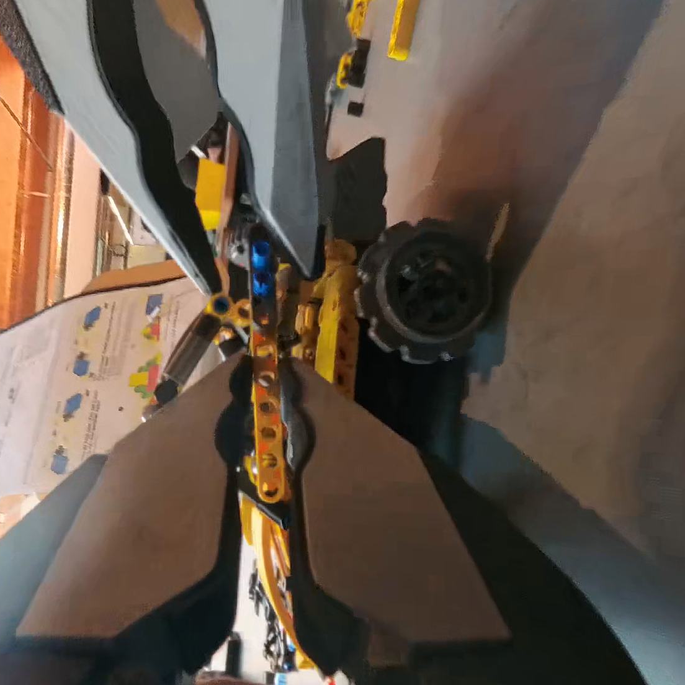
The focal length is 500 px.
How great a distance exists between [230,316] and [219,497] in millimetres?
80

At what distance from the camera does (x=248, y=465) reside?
149mm

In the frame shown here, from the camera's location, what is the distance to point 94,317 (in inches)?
25.73

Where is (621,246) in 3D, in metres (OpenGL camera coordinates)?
(0.054, 0.017, -0.114)

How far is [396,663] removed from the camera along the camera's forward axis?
6.0 centimetres

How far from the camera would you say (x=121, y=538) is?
7.0cm

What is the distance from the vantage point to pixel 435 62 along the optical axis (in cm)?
22.5

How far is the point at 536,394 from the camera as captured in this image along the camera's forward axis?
129mm

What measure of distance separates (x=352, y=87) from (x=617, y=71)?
25.8 centimetres

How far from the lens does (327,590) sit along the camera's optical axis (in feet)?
0.217

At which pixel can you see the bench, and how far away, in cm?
[640,262], 10.9 cm

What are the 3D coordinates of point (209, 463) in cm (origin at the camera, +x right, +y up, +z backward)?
(-2.5, -2.3, -8.7)

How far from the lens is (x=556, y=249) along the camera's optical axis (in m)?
0.132
